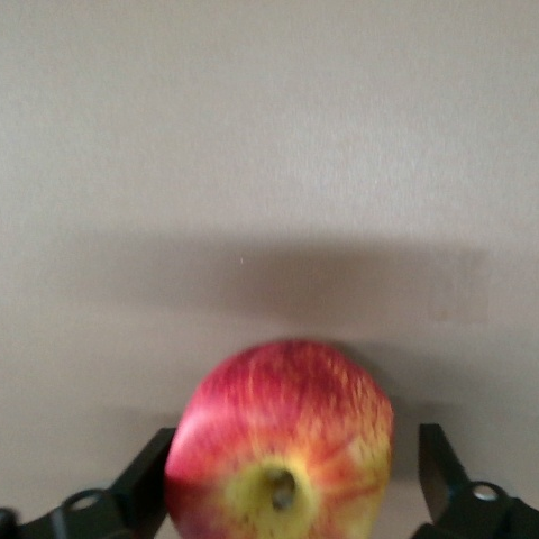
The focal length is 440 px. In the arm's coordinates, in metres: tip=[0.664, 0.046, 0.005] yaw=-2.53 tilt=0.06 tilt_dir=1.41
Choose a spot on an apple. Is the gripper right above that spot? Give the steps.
Apple: pixel (280, 455)
Where the gripper would land: (302, 438)
Error right in the image ~ 0.000 m
Error up in the image ~ 0.022 m (measured in the arm's xy plane; from this camera angle, the point appears below the landing spot)
Image right, in the arm's axes = (cos(yaw), sin(yaw)) = (cos(-2.53), sin(-2.53)) = (-0.819, -0.574)
Image up, in the arm's axes = (-sin(yaw), cos(yaw)) = (0.574, -0.819)
Move = error right * image right + error up * image up = 0.000 * (-0.819, -0.574) + 0.022 * (0.574, -0.819) = (0.013, -0.018) m
Target = tip + move = (0.664, 0.046) + (0.013, -0.018) = (0.677, 0.028) m
Distance to move = sqrt(0.013**2 + (-0.018)**2) = 0.022 m
Lined up (within 0.02 m)? 0.022 >= 0.02, so no
